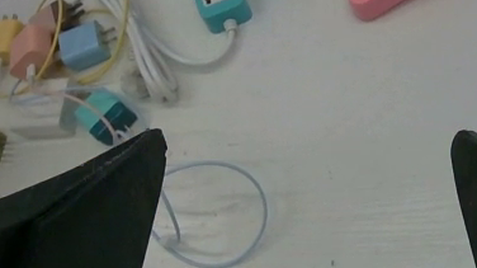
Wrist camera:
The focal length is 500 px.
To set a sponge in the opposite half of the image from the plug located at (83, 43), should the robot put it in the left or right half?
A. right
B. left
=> A. right
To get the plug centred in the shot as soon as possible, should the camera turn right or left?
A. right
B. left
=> B. left
